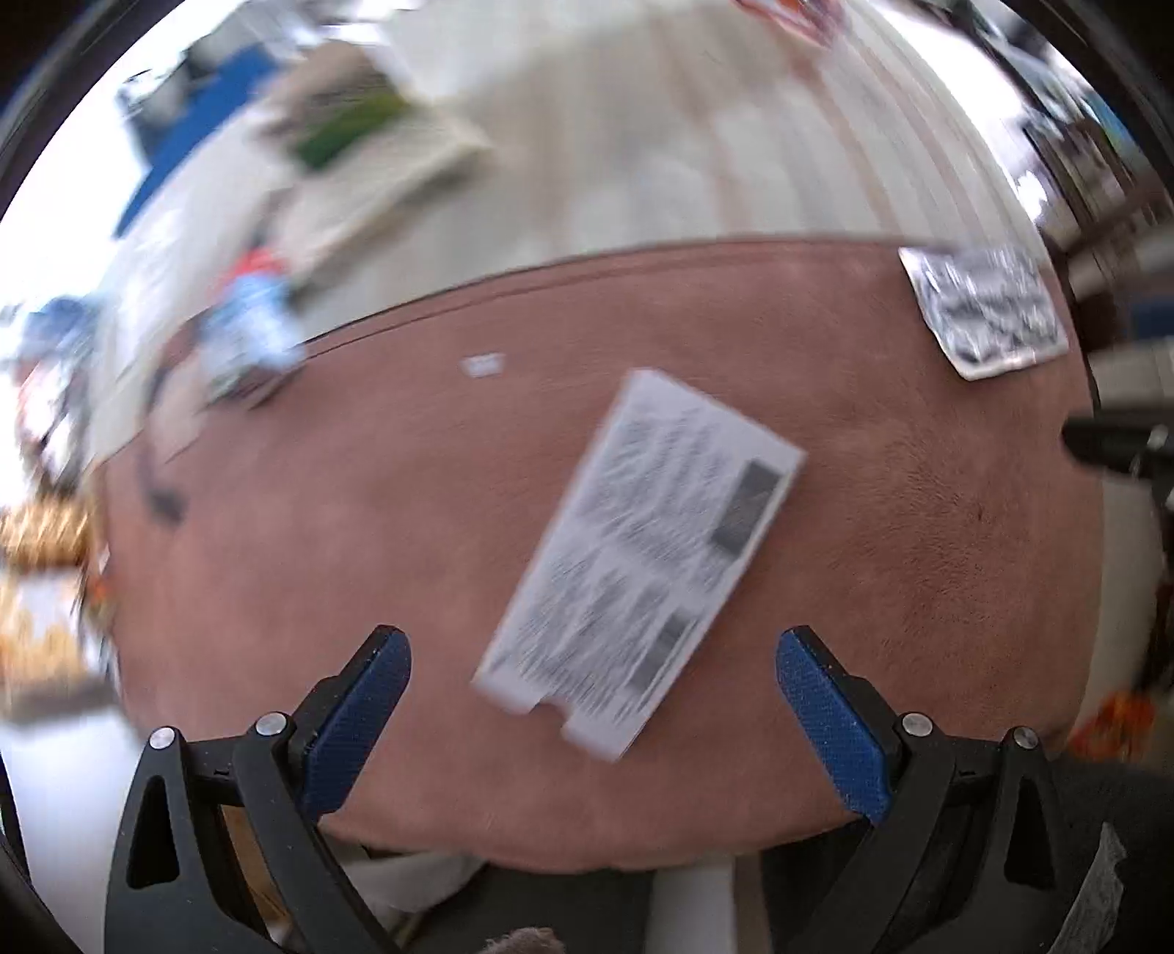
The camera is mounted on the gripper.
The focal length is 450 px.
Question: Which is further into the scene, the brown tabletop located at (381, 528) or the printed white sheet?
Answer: brown tabletop

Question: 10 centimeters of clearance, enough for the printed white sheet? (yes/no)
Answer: yes

